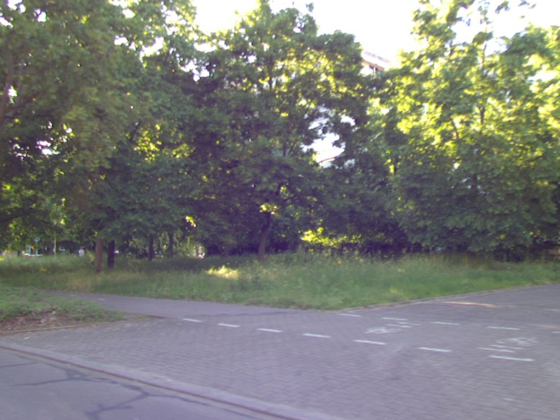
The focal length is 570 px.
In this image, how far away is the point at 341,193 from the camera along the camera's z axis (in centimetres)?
2107

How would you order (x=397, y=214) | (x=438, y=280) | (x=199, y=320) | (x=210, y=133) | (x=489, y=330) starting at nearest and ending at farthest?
(x=489, y=330) < (x=199, y=320) < (x=438, y=280) < (x=210, y=133) < (x=397, y=214)

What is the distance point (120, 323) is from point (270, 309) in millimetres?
3276

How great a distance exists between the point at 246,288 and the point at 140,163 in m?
7.36

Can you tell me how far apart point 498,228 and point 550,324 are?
11451 millimetres

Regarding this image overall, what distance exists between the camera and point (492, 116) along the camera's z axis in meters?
24.7

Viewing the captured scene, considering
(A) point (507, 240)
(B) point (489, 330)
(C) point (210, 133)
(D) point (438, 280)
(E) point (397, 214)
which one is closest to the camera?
(B) point (489, 330)

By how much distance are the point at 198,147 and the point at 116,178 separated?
3056 millimetres

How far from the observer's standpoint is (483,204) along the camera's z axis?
21.0m

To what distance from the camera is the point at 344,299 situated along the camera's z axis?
13067 millimetres

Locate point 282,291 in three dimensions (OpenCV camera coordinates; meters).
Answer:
(0.06, 2.07, 14.82)

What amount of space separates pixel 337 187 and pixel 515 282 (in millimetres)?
6931

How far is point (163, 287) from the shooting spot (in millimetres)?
17216

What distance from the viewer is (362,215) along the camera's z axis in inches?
834

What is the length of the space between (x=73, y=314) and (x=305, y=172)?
10759 millimetres

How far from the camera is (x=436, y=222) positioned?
70.7 feet

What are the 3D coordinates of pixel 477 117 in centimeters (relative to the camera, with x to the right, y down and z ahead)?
(801, -364, 2349)

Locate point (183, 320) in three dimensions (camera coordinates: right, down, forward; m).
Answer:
(-1.89, 2.10, 11.06)

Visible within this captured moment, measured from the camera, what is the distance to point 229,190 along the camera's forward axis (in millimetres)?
19958

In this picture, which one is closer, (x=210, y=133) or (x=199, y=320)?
(x=199, y=320)

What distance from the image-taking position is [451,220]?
20977 mm

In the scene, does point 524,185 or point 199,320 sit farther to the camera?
point 524,185

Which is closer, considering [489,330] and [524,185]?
[489,330]
